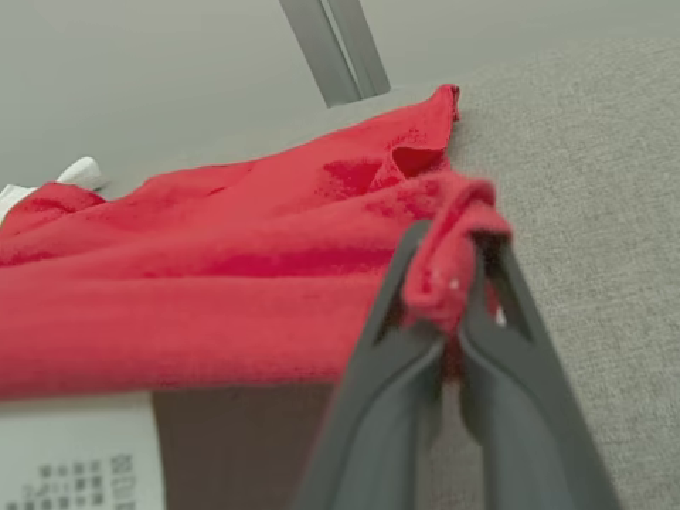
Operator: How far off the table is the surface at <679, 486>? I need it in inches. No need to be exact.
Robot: About 0 inches
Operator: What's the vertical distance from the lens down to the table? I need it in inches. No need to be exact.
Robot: About 7 inches
